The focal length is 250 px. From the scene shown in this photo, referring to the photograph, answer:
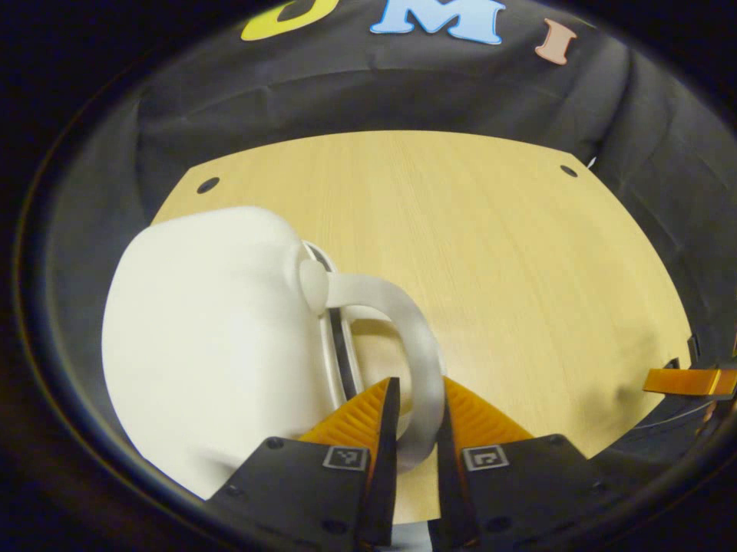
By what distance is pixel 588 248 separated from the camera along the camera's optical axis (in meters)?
0.271

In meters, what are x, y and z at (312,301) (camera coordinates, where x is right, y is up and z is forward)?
(-0.040, -0.020, 0.165)

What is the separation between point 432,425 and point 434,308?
0.531 ft

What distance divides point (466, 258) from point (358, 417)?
0.244 m

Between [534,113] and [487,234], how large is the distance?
1.712 feet

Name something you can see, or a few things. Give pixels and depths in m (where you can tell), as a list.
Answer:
- light wooden table (506, 253): 0.281 m
- small white hard-shell suitcase (208, 344)

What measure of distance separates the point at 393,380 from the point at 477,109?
74.9 centimetres

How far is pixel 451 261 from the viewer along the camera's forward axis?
27.9 centimetres

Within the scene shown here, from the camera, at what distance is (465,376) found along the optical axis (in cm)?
20.5

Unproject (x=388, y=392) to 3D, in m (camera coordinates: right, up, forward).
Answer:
(0.008, -0.072, 0.117)

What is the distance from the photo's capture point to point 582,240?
28.1 centimetres

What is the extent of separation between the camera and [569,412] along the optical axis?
0.508ft

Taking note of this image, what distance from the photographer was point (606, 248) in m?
0.260

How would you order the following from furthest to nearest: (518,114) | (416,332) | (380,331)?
1. (518,114)
2. (380,331)
3. (416,332)

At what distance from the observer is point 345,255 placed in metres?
0.287

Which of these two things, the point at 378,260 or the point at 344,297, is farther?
the point at 378,260

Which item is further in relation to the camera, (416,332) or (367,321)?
(367,321)

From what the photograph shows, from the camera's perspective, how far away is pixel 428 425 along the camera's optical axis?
0.323 ft
